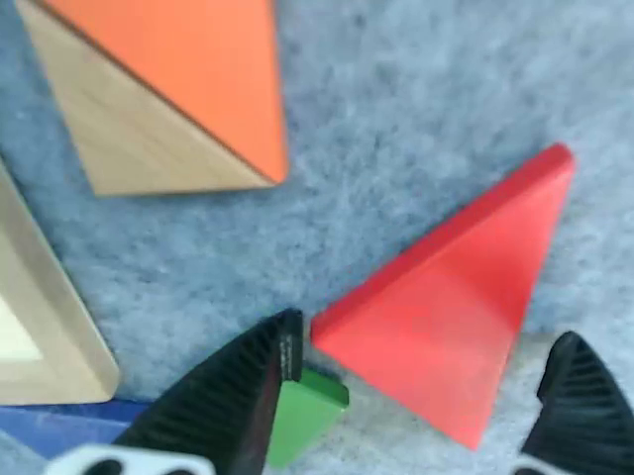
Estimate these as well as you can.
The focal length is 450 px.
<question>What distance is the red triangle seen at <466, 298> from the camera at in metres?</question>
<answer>0.099</answer>
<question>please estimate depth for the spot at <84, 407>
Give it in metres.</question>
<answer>0.129</answer>
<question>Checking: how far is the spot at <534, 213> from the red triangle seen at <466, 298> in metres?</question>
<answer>0.024</answer>
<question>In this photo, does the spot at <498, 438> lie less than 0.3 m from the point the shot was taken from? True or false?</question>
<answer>True</answer>
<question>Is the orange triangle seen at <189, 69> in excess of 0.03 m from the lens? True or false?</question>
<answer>True</answer>
